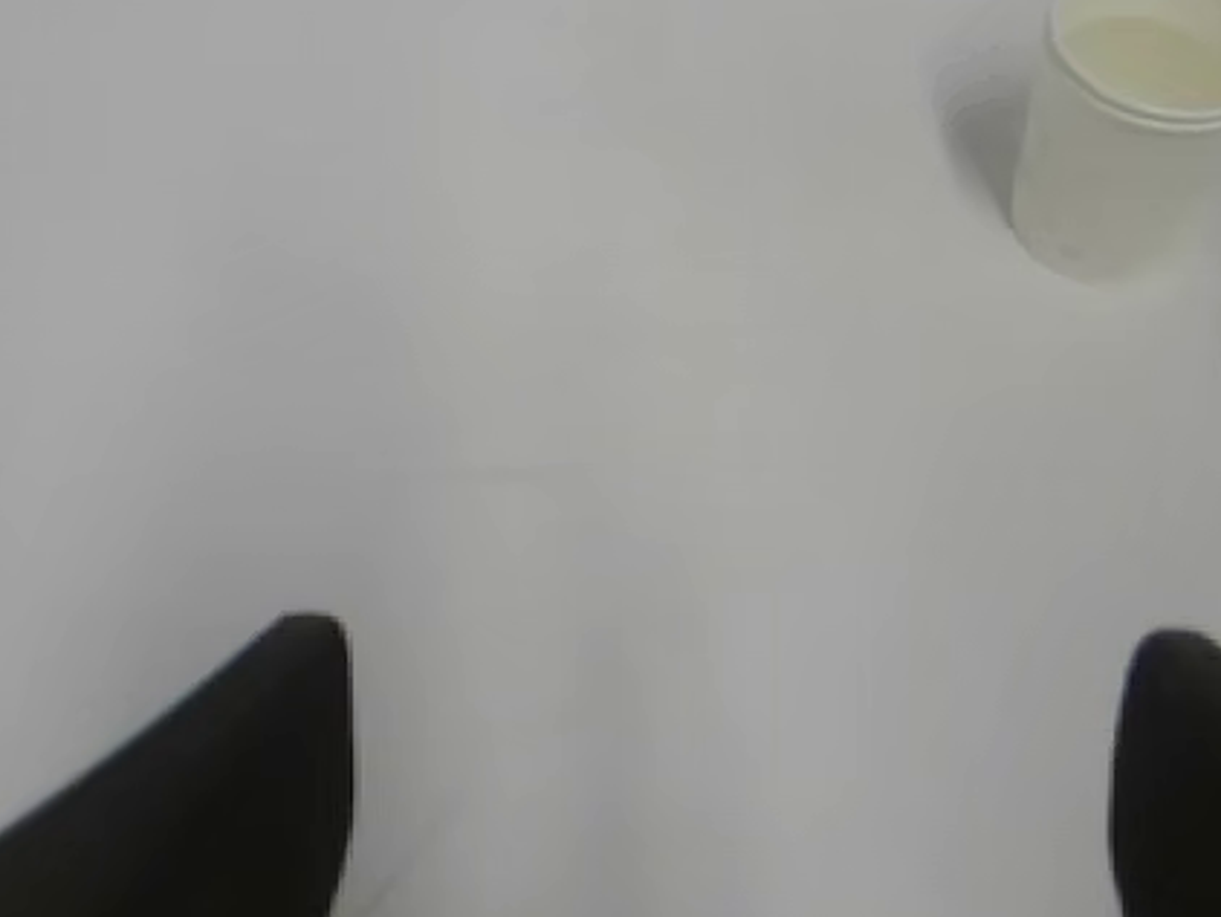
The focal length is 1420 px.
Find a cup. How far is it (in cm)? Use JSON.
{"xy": [1164, 56], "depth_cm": 41.4}
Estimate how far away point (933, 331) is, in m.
0.447
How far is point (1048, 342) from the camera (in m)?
0.448
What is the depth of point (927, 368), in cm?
43.7
